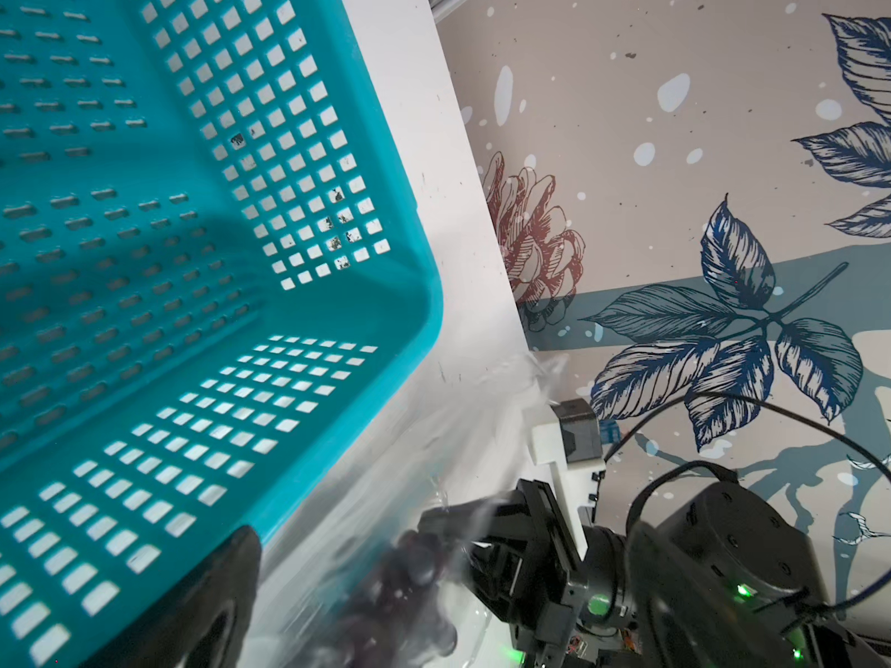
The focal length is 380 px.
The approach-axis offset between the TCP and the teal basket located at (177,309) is 0.11 m.
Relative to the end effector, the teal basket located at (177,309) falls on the left.
